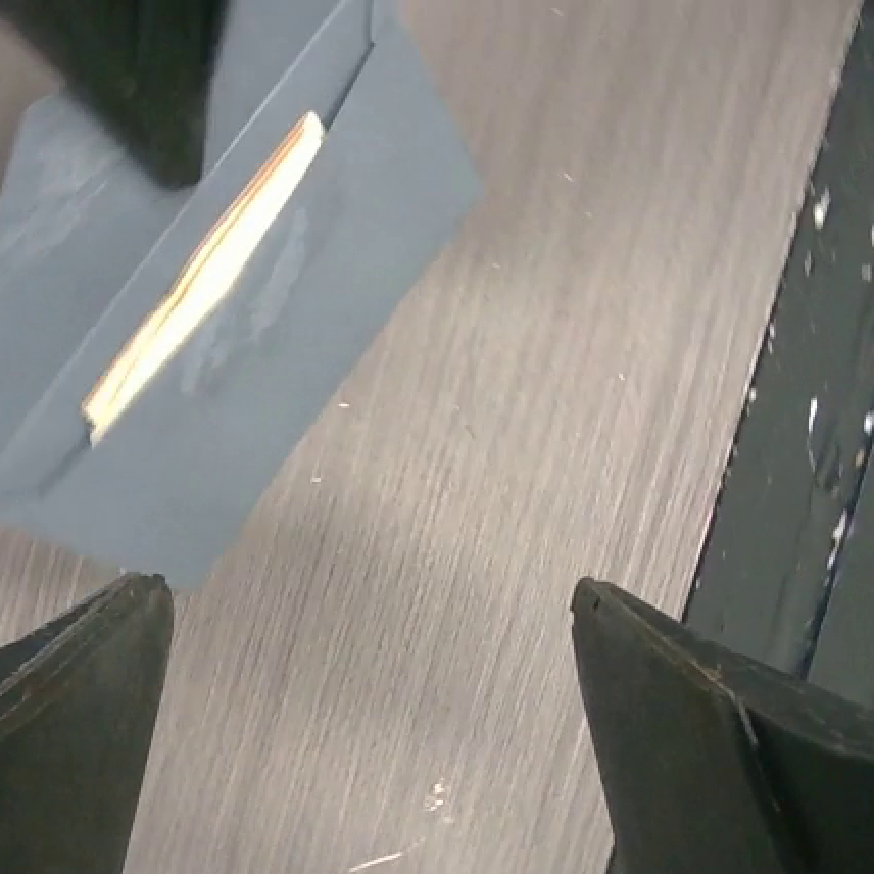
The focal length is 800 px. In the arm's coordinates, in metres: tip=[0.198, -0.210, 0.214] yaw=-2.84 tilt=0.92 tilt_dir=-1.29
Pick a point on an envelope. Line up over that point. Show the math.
Envelope: pixel (70, 468)
Spot straight below the gripper: (359, 556)
Gap right in the image: about -0.094 m
Gap up in the image: about 0.031 m
Image right, in the arm's axes = (cos(yaw), sin(yaw)) = (cos(-2.84), sin(-2.84)) = (-0.955, -0.297)
Image up, in the arm's axes = (-sin(yaw), cos(yaw)) = (0.297, -0.955)
Move = gap right * image right + gap up * image up = -0.094 * (-0.955, -0.297) + 0.031 * (0.297, -0.955) = (0.099, -0.002) m
Goal = tip + move = (0.198, -0.210) + (0.099, -0.002) = (0.297, -0.212) m
Distance to move = sqrt(0.099^2 + (-0.002)^2) = 0.099 m
Lined up before moving (within 0.02 m)? 0.099 >= 0.02, so no
